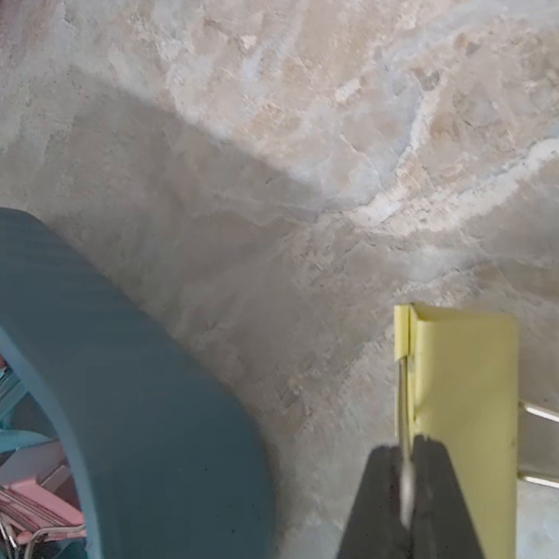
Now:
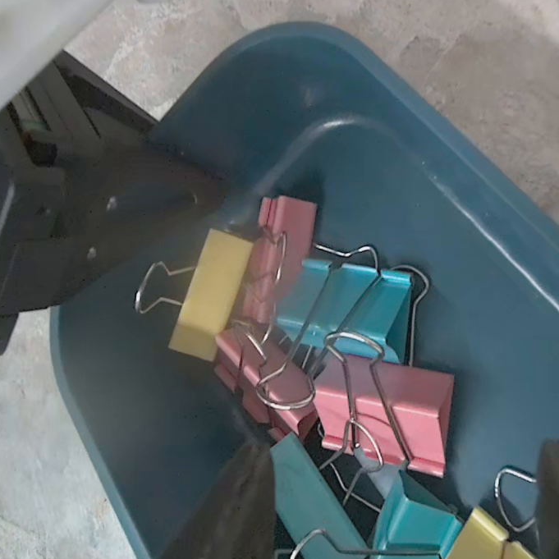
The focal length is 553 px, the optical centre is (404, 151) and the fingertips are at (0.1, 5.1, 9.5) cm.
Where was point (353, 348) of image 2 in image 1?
[27, 441]
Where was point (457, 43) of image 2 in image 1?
[73, 125]
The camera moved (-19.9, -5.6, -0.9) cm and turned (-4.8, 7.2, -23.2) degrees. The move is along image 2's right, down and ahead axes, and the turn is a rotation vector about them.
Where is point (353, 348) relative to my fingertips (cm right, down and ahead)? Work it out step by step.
Same point in image 1: (27, 441)
Lens distortion: small
Corrected for the turn = (27, 441) rotated by (4.8, -7.2, 23.2) degrees = (-156, 217)
Parallax in x = -156 - 353 = -509 px
Pixels from centre = -156 - 404 = -560 px
Depth = (focal length × move right - pixels from centre × move ahead) / parallax = (553 × (-19.9) - (-560) × (-0.9)) / (-509) = (-11004.7 - 504) / (-509) = -11508.7 / (-509) = 22.6 cm
Right of the camera ≈ -2.0 cm
Down from the camera ≈ 7.5 cm
Offset = (right, down, depth) - fingertips = (-2.0, 7.5, 22.6) - (0.1, 5.1, 9.5) = (-2.1, 2.4, 13.1) cm
Between the fingers? no
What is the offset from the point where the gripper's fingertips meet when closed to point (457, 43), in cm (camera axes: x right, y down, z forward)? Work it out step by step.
Same point in image 1: (73, 125)
Lens distortion: small
Corrected for the turn = (73, 125) rotated by (4.8, -7.2, 23.2) degrees = (17, -82)
Parallax in x = 17 - 457 = -440 px
Pixels from centre = 17 - 404 = -387 px
Depth = (focal length × move right - pixels from centre × move ahead) / parallax = (553 × (-19.9) - (-387) × (-0.9)) / (-440) = (-11004.7 - 348.3) / (-440) = -11353 / (-440) = 25.8 cm
Right of the camera ≈ 2.5 cm
Down from the camera ≈ -4.7 cm
Offset = (right, down, depth) - fingertips = (2.5, -4.7, 25.8) - (0.1, 5.1, 9.5) = (2.4, -9.8, 16.3) cm
Between the fingers? no
